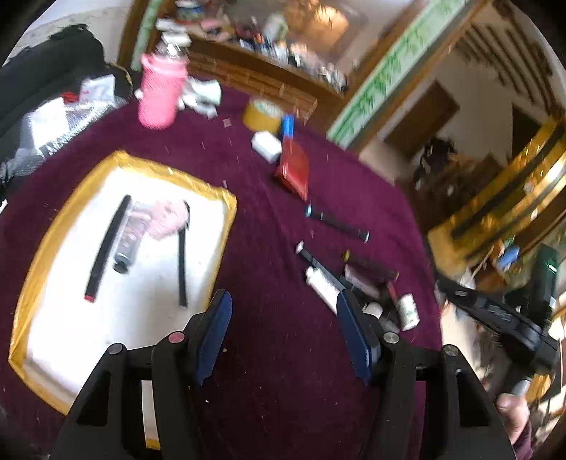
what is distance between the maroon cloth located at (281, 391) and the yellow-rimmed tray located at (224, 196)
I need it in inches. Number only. 9.6
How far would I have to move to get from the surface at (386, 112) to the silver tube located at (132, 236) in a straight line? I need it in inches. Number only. 51.4
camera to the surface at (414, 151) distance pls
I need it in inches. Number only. 160.5
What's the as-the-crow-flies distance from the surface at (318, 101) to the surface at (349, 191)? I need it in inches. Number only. 30.7
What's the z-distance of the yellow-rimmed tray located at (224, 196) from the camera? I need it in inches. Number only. 10.5
